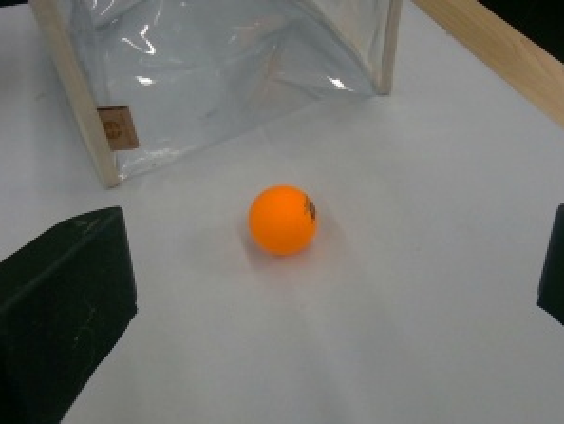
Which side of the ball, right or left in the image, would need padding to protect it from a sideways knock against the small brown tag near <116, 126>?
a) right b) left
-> b
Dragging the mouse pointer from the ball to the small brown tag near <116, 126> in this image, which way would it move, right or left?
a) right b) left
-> b
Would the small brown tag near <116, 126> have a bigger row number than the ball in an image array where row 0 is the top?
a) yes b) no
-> b
